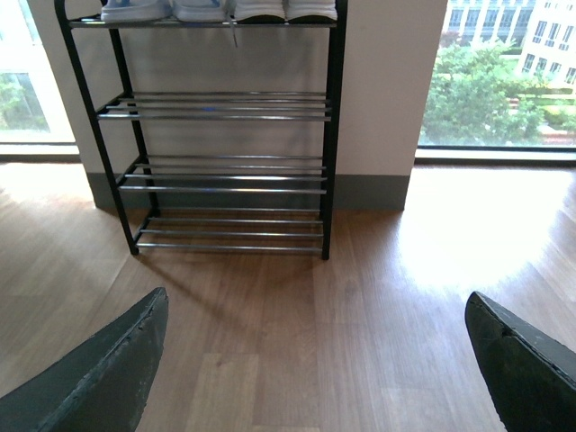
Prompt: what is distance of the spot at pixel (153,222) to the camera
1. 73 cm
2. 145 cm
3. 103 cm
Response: 3

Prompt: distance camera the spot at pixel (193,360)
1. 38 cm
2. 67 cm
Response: 2

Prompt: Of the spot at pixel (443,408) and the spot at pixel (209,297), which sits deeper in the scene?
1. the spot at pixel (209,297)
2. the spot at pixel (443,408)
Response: 1

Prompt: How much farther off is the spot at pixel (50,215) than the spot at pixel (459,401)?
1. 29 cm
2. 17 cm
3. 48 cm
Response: 3

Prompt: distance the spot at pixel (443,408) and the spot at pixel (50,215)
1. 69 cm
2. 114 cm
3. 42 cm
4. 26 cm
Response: 2

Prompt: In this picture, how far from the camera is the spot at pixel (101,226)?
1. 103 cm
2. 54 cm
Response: 1

